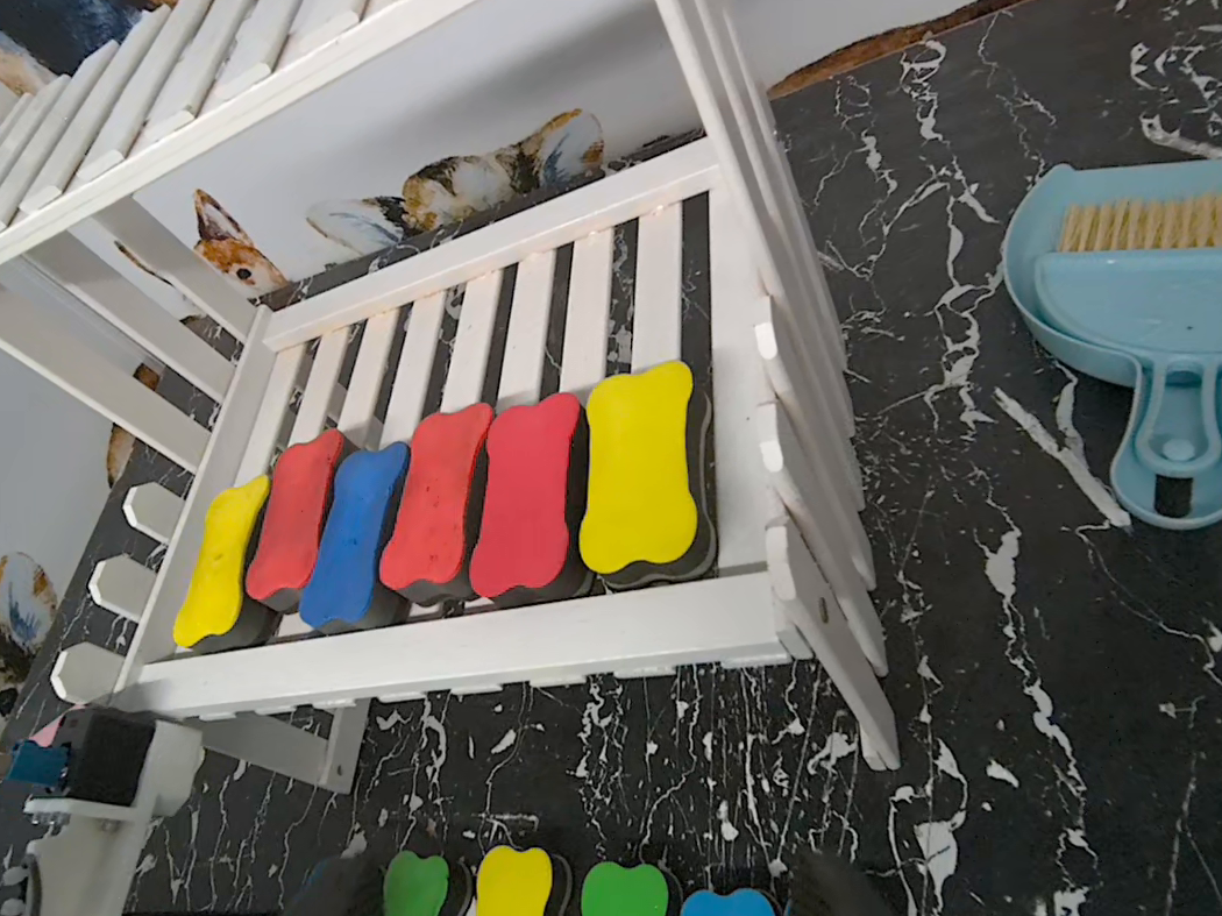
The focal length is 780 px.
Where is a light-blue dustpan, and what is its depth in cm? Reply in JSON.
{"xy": [1191, 325], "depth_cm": 31.7}
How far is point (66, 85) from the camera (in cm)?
30.9
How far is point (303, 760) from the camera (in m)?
0.410
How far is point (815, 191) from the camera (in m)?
0.487
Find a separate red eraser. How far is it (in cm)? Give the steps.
Position in the image: (298, 504)
Edge pixels: (267, 605), (318, 437)
Size in the image = √((318 - 267)² + (605 - 437)²) = 176 px
Real size ≈ 7.0 cm
Depth = focal length × real size / size in the image = 780 × 7.0 / 176 = 31.0 cm
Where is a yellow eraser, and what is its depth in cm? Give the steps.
Position in the image: (220, 567)
Edge pixels: (201, 639), (247, 484)
Size in the image = √((247 - 201)² + (639 - 484)²) = 162 px
Real size ≈ 6.5 cm
Depth = focal length × real size / size in the image = 780 × 6.5 / 162 = 31.3 cm
